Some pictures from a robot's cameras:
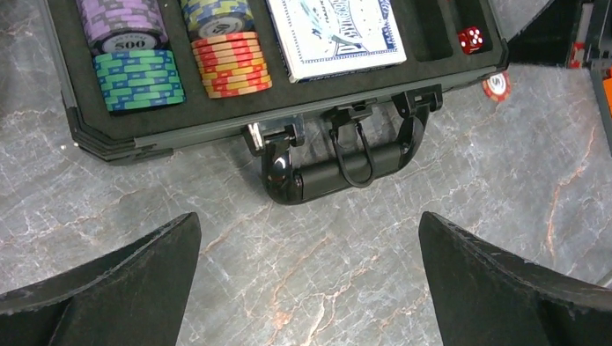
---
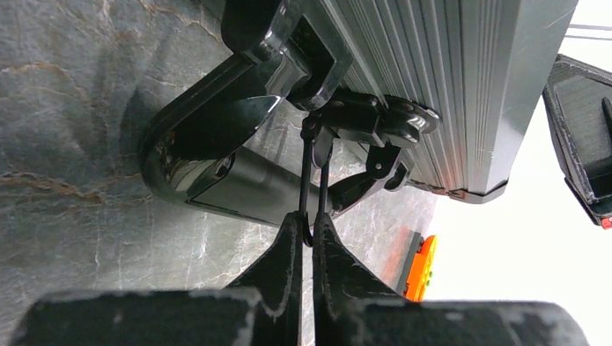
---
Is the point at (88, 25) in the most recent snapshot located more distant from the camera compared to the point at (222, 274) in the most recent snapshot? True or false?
false
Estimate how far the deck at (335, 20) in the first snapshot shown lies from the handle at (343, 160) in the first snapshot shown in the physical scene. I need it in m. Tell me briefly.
Close to 0.095 m.
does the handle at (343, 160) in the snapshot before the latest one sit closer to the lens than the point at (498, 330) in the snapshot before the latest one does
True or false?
false
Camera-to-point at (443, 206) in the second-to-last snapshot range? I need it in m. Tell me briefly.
Somewhere near 0.336 m.
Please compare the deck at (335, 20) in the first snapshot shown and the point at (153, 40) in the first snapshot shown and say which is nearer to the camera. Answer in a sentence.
The point at (153, 40) in the first snapshot shown is nearer the lens.
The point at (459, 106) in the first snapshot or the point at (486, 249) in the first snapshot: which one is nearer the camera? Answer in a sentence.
The point at (486, 249) in the first snapshot is in front.
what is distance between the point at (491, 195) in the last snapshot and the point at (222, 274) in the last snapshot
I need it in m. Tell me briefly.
I get 0.169 m.
